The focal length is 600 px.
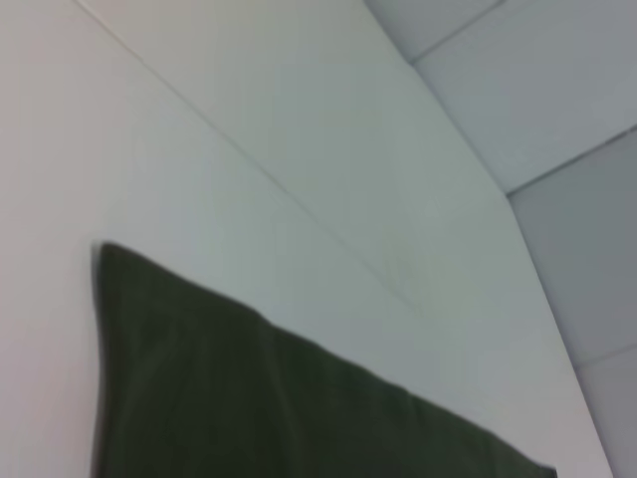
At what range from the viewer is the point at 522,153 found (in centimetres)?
111.4

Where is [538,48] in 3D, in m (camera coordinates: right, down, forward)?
(0.358, -0.307, 0.966)

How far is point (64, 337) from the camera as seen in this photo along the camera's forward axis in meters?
0.21

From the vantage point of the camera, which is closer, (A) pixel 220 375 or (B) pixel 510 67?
(A) pixel 220 375

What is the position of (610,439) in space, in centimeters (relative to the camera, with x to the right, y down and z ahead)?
(42.7, 28.2, 87.5)

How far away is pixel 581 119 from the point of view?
1.06 m

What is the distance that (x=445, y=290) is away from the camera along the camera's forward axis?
59.6cm

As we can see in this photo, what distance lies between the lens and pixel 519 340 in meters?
0.74

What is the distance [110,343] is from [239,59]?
27.8 centimetres

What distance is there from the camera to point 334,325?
1.230ft

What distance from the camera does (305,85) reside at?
20.99 inches

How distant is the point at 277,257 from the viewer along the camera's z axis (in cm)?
35.6

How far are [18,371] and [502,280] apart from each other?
726 millimetres

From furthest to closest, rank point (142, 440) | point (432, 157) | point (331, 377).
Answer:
point (432, 157) → point (331, 377) → point (142, 440)

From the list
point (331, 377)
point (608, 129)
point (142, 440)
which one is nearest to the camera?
point (142, 440)

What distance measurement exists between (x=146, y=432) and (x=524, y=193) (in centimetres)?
107.3

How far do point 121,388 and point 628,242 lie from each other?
0.97 meters

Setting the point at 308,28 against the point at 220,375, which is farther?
the point at 308,28

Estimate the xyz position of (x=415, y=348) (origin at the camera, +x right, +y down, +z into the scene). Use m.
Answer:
(0.079, 0.081, 0.464)

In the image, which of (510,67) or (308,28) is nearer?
(308,28)

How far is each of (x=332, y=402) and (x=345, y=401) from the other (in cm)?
1.3

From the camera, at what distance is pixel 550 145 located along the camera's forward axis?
43.44 inches

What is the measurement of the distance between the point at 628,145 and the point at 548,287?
288mm
